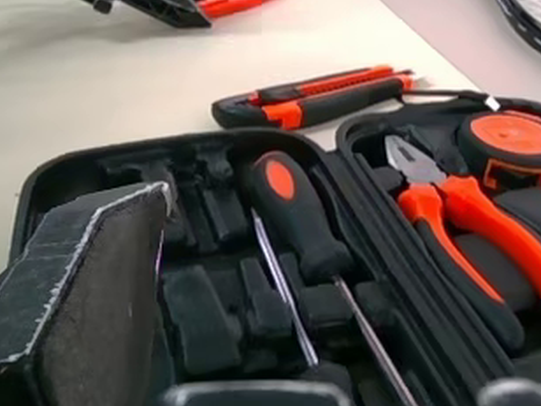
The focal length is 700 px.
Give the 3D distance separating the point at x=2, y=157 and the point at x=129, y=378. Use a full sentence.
A straight line from the point at x=2, y=157 to the point at x=129, y=378 would be 33 cm long.

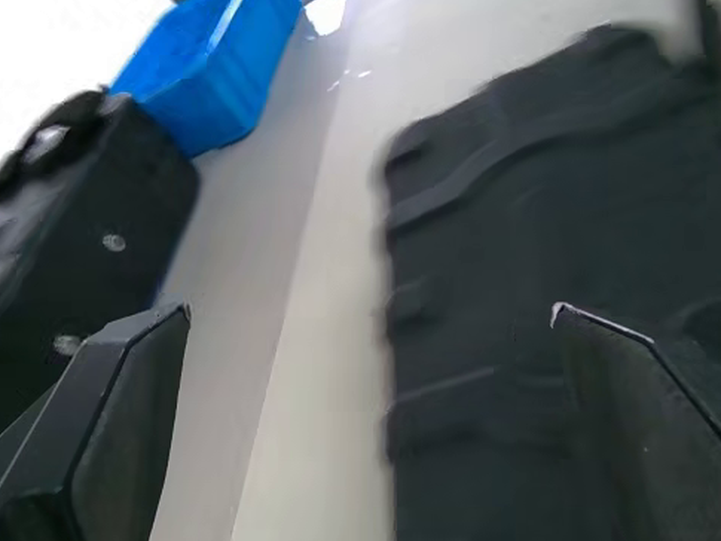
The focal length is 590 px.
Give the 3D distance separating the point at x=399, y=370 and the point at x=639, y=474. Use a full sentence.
A straight line from the point at x=399, y=370 to the point at x=639, y=474 would be 18 cm long.

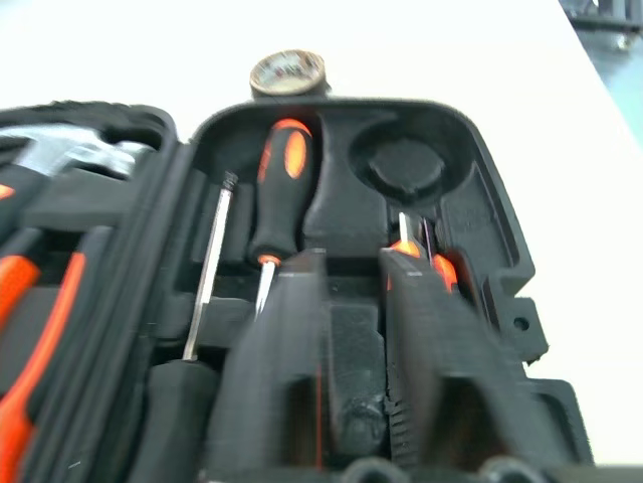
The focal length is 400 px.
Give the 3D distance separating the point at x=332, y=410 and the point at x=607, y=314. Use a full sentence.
A straight line from the point at x=332, y=410 to the point at x=607, y=314 would be 12 cm long.

